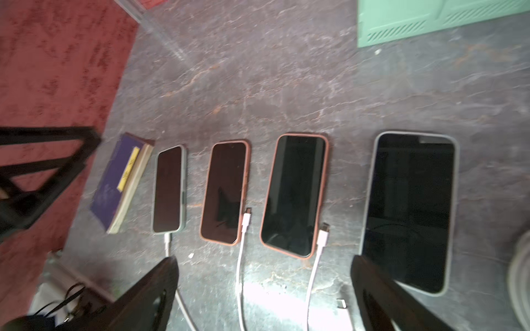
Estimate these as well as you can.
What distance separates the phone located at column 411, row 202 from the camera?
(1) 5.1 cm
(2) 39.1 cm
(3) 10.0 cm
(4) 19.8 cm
4
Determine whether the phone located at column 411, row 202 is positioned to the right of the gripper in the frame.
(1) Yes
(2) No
1
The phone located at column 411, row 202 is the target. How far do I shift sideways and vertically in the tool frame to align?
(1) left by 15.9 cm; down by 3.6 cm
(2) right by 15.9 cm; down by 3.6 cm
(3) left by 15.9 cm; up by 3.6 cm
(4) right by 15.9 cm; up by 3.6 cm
2
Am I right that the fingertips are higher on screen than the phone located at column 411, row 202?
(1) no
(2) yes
1
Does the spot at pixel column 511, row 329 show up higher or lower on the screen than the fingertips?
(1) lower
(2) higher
1
